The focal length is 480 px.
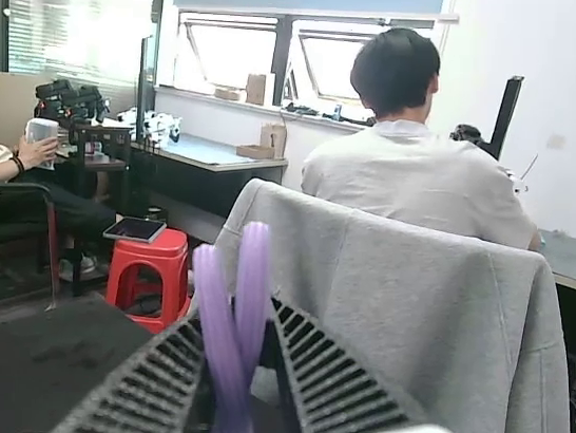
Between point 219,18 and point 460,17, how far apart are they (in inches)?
54.46

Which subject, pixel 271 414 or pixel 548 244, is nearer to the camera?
pixel 271 414

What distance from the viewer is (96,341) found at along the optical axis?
664 mm

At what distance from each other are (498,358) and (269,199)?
0.38 meters

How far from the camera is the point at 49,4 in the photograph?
258.2 cm

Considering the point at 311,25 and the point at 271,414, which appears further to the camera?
the point at 311,25

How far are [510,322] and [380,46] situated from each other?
568 millimetres

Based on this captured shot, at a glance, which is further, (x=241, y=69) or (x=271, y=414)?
(x=241, y=69)

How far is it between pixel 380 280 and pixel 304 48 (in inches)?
83.01

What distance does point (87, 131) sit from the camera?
6.145 feet

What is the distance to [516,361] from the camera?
59.7 cm

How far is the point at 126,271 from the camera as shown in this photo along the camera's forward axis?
66.68 inches

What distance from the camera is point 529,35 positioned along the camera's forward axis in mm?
1828

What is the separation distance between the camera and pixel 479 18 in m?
1.92

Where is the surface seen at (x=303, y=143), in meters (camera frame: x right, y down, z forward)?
(0.077, -0.372, 2.418)

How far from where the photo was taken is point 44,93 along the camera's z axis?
1.87 meters

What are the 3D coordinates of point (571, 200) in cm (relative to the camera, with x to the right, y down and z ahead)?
(104.8, -6.1, 179.7)
